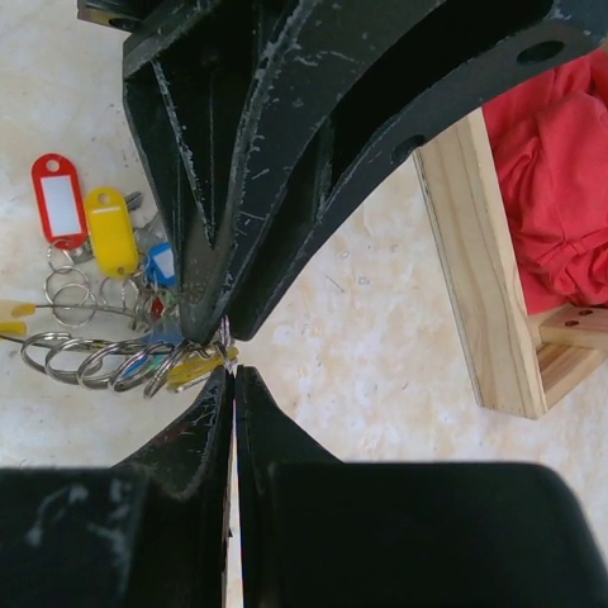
How much reach is still needed along the approach axis to get level with the yellow tag at (108, 224)?

Approximately 4.7 in.

Align with the red tag at (57, 190): left or right?

Left.

Relative to my gripper, is the red cloth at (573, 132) on the left or the right?

Right.

Is the yellow tag at (108, 224) located at the right of the gripper, in this picture?

No.

Along the approach axis, how far is the red cloth ahead of the jaws?

Approximately 9.1 in.

